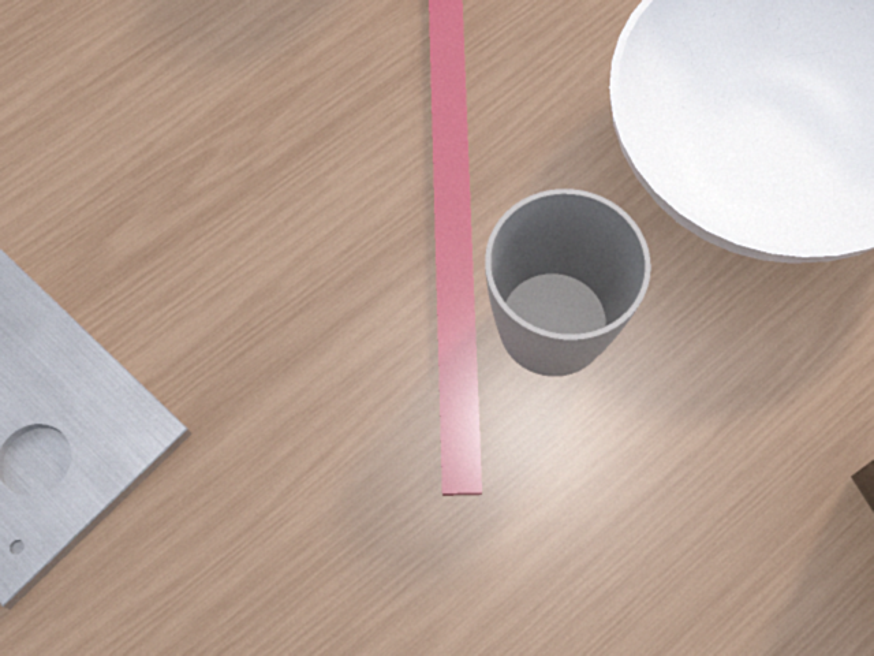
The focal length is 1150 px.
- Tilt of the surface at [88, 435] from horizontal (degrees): 0
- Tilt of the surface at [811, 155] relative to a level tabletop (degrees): 0
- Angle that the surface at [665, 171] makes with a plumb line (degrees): 54
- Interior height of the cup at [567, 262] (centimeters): 5.7
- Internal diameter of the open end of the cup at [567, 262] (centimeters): 5.5
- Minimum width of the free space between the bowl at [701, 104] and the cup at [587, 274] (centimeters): 2.5
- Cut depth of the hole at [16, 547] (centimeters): 0.3
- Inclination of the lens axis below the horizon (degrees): 69
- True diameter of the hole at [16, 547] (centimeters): 0.6
